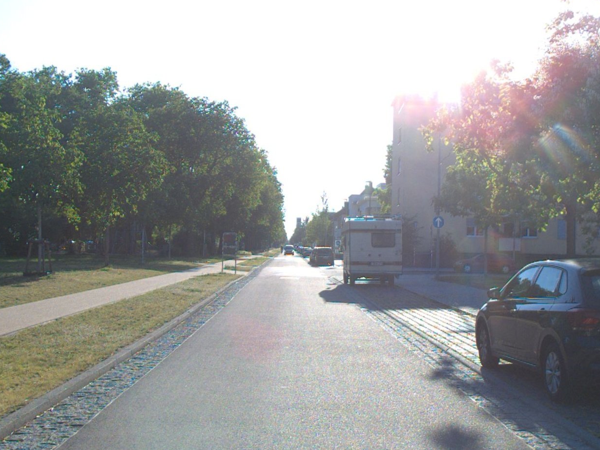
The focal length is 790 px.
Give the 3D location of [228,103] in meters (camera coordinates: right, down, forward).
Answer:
(-5.94, -9.62, 65.53)

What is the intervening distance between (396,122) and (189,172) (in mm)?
24292

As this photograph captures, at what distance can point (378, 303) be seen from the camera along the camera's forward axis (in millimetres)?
23679

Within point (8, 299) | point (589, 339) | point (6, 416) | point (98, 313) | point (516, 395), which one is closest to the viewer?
point (6, 416)

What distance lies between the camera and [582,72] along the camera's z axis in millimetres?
14475

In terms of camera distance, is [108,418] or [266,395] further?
[266,395]

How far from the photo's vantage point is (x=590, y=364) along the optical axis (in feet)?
25.4

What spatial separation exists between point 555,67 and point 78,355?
998 centimetres

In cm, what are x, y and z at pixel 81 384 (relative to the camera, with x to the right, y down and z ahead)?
(-241, 168, 870)

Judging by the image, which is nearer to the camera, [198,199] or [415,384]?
[415,384]

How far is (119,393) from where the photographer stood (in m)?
8.43

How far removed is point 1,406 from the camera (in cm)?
722

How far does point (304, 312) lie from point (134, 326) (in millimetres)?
5375

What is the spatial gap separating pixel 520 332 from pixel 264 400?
334cm

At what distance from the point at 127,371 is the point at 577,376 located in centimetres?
553

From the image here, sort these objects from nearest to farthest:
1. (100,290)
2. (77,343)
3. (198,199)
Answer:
(77,343) < (100,290) < (198,199)

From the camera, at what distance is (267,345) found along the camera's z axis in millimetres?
12625

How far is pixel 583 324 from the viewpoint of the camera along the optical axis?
26.1 feet

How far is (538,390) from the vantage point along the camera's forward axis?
881 cm

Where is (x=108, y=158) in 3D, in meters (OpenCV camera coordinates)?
(-8.29, -2.73, 34.20)

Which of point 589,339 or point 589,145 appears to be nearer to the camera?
point 589,339

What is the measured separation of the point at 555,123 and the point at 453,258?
154ft

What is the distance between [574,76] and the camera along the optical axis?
1440 cm
